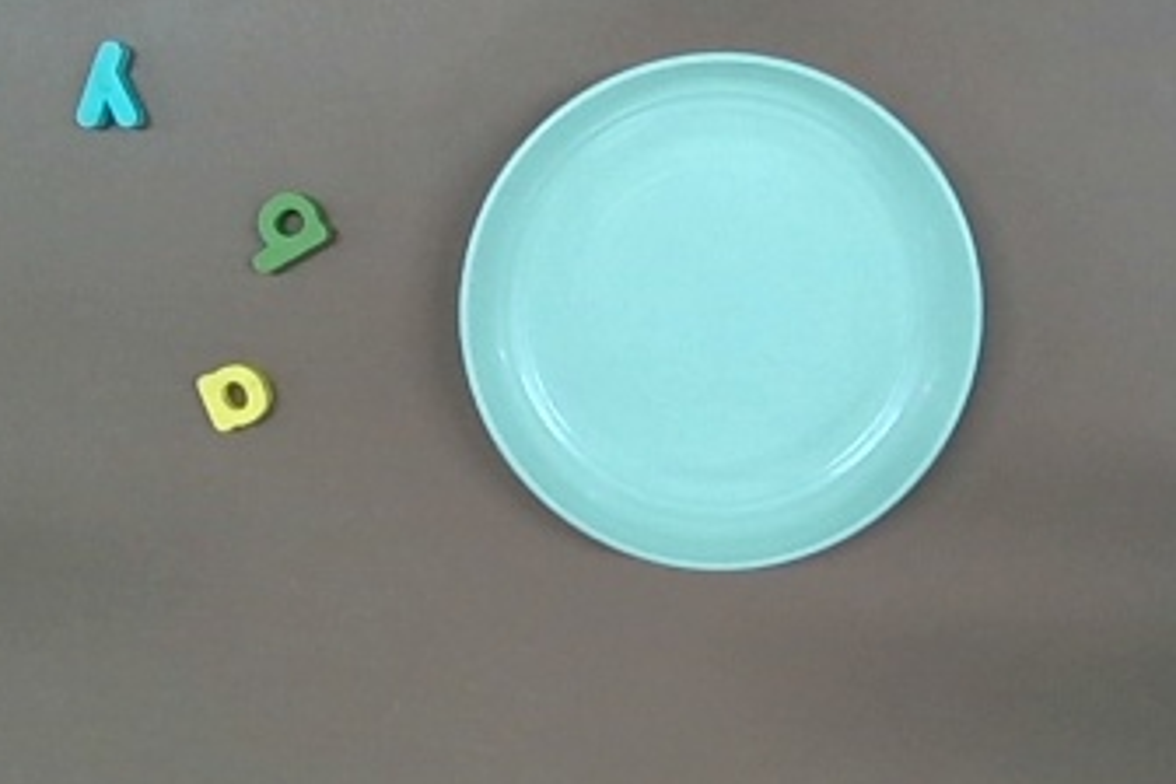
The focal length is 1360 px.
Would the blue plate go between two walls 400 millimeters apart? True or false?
true
